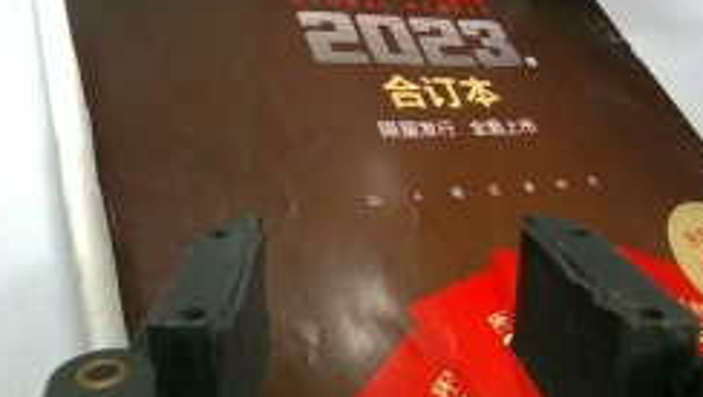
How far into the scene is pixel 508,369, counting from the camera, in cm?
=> Its depth is about 14.3 cm.
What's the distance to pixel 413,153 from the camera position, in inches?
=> It's about 6.9 in away.
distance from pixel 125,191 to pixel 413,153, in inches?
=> Estimated: 3.1 in.
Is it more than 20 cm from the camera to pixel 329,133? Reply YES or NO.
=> NO
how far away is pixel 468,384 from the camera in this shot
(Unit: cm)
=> 13.7 cm.
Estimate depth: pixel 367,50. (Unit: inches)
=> Estimated at 7.8 in.
